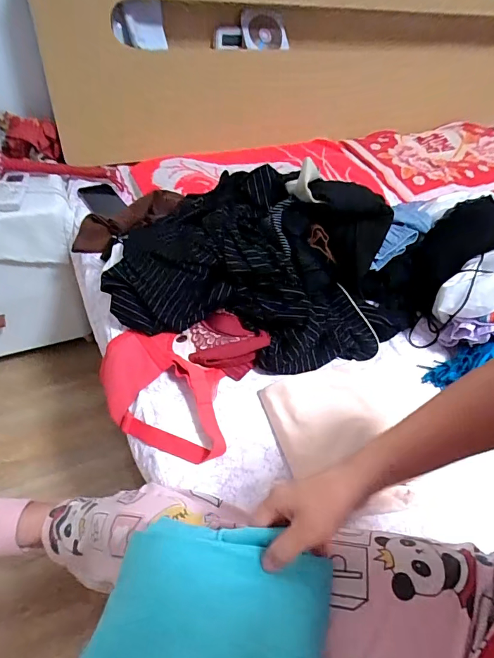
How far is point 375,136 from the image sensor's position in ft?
4.31

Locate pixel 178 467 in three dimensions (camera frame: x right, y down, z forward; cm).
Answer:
(-9.3, 18.8, 55.2)

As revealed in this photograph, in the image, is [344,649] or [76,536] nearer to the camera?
[344,649]

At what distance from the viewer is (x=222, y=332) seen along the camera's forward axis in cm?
68.6

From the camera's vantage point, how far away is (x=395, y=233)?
31.28 inches

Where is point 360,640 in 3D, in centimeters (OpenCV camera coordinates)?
(9.5, 26.0, 33.9)

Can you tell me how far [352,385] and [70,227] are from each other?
0.67 meters

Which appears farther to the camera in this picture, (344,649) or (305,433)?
(305,433)

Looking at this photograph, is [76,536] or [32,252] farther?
[32,252]

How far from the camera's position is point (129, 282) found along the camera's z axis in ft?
2.21

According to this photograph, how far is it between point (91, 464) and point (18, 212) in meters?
0.59

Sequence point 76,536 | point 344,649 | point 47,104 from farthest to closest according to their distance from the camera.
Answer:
point 47,104 → point 76,536 → point 344,649

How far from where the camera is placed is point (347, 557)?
15.14 inches

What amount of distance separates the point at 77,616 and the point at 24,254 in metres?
0.73

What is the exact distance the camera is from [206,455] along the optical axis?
0.56m

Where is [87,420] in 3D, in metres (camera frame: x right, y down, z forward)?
(-0.419, 0.239, 1.066)

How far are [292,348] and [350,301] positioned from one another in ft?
0.49

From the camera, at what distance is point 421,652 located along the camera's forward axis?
1.080ft

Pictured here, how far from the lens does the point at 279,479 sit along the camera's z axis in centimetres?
54.9

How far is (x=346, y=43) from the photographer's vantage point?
114.8cm

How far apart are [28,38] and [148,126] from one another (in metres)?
0.40

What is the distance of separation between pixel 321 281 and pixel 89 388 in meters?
0.74

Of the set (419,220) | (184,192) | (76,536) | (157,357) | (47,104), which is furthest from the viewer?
(47,104)
